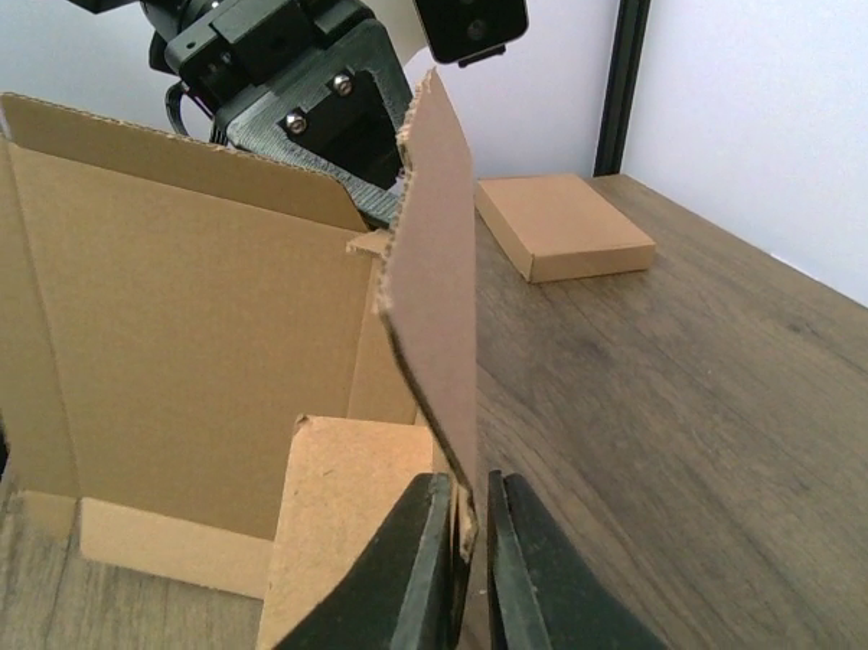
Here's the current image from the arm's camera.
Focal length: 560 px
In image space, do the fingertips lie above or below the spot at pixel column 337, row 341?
below
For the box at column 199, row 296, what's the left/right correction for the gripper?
left 10.0 centimetres
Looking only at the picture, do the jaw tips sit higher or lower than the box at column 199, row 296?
lower
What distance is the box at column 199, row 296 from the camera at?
21.0 centimetres
